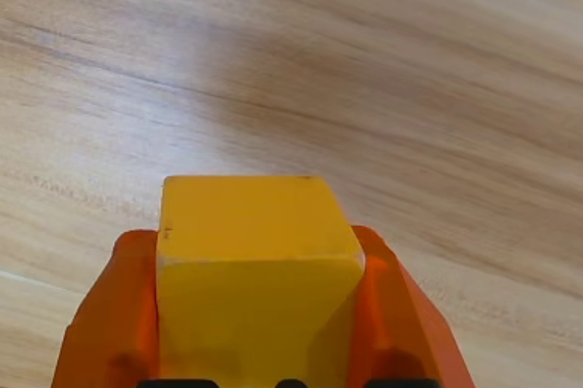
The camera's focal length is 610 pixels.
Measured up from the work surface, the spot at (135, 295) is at 12.1 cm.
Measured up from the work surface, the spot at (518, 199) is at 0.0 cm.
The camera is 22.2 cm above the work surface.
